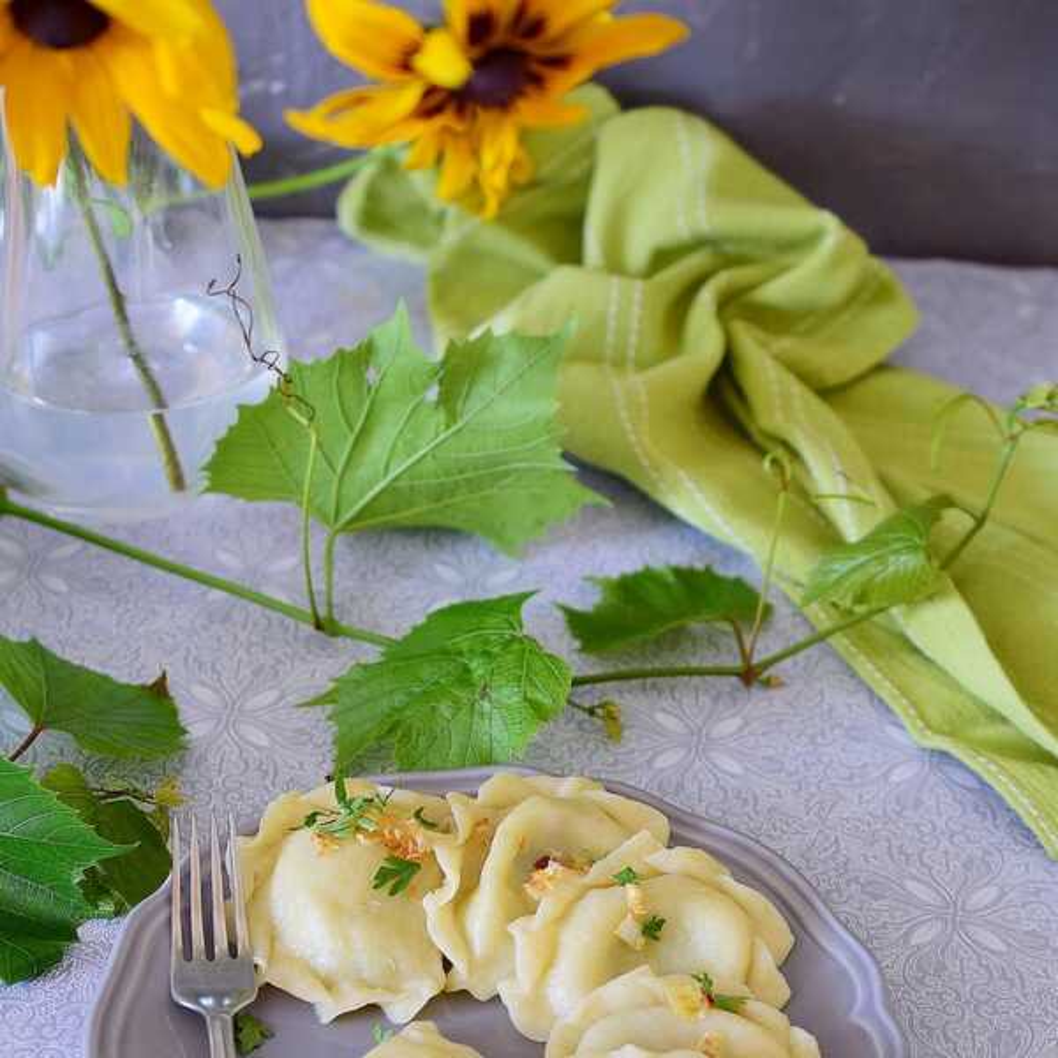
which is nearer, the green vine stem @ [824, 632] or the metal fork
That would be the metal fork.

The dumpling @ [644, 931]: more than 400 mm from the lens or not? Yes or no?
Yes

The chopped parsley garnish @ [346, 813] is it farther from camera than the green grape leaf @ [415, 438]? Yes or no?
No

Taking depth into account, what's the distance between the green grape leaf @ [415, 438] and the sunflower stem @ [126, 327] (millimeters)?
I get 103 mm.

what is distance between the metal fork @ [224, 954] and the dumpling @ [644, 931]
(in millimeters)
115 mm

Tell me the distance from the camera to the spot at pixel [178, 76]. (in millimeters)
707 mm.

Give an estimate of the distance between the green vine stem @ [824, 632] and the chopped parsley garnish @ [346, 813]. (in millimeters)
Looks like 189 mm.

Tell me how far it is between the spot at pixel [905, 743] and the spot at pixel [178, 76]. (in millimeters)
approx 310 mm

